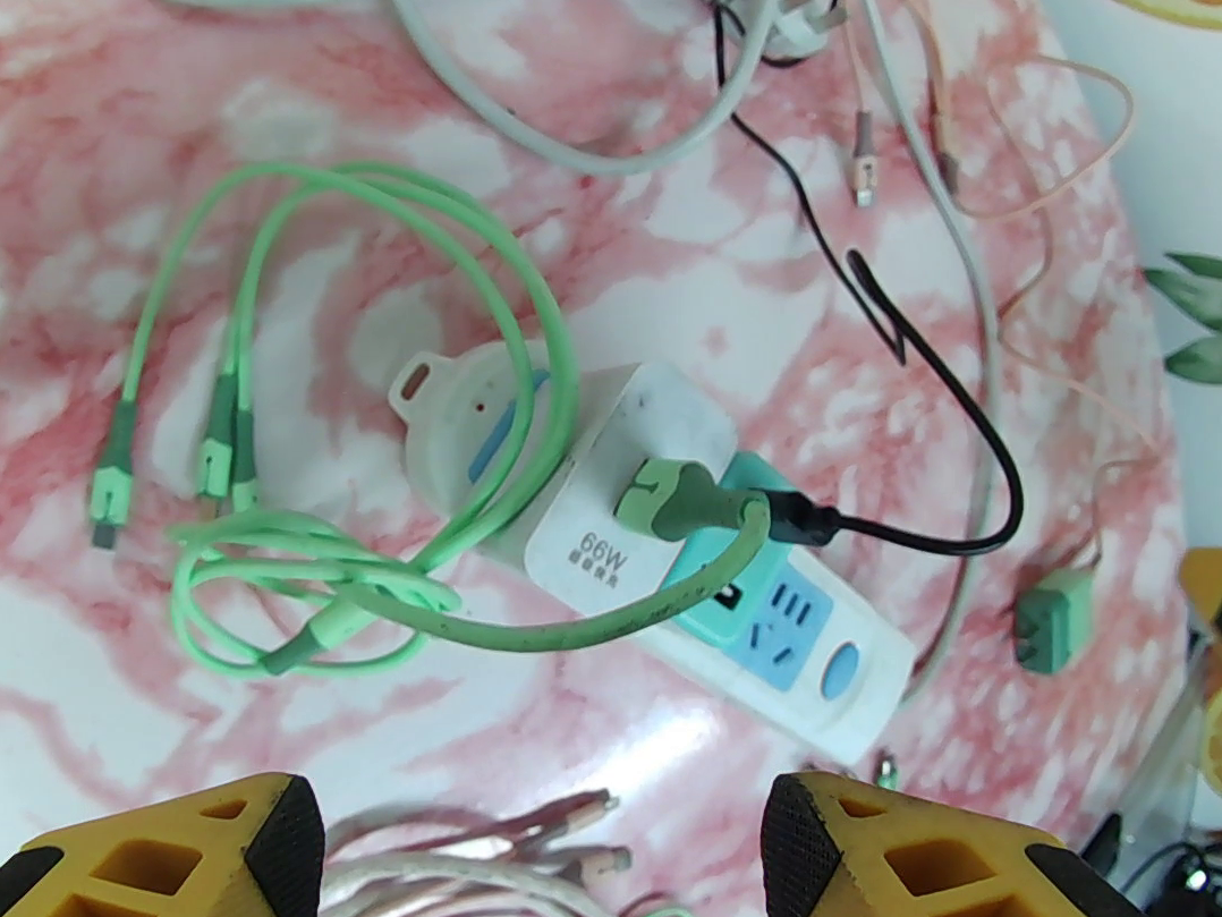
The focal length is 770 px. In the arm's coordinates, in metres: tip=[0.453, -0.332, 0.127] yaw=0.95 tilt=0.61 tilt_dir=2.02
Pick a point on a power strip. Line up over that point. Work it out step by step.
Power strip: pixel (789, 640)
Going straight down, the gripper lands at: (359, 625)
Error right in the picture ≈ 0.124 m
Error up in the picture ≈ -0.010 m
Picture right, in the arm's axes = (cos(yaw), sin(yaw)) = (cos(0.95), sin(0.95)) = (0.582, 0.813)
Picture up, in the arm's axes = (-sin(yaw), cos(yaw)) = (-0.813, 0.582)
Move = error right * picture right + error up * picture up = 0.124 * (0.582, 0.813) + (-0.010) * (-0.813, 0.582) = (0.080, 0.095) m
New position = tip + move = (0.453, -0.332) + (0.080, 0.095) = (0.533, -0.237) m
Distance to move = sqrt(0.080^2 + 0.095^2) = 0.124 m
Lined up before the move (within 0.02 m)? 0.124 >= 0.02, so no
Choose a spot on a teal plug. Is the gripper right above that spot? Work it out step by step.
Teal plug: pixel (1051, 616)
Going straight down, the gripper lands at: (359, 625)
Error right in the picture ≈ 0.303 m
Error up in the picture ≈ -0.029 m
Picture right, in the arm's axes = (cos(yaw), sin(yaw)) = (cos(0.95), sin(0.95)) = (0.582, 0.813)
Picture up, in the arm's axes = (-sin(yaw), cos(yaw)) = (-0.813, 0.582)
Move = error right * picture right + error up * picture up = 0.303 * (0.582, 0.813) + (-0.029) * (-0.813, 0.582) = (0.200, 0.229) m
New position = tip + move = (0.453, -0.332) + (0.200, 0.229) = (0.653, -0.103) m
Distance to move = sqrt(0.200^2 + 0.229^2) = 0.304 m
Lined up (within 0.02 m)? 0.304 >= 0.02, so no
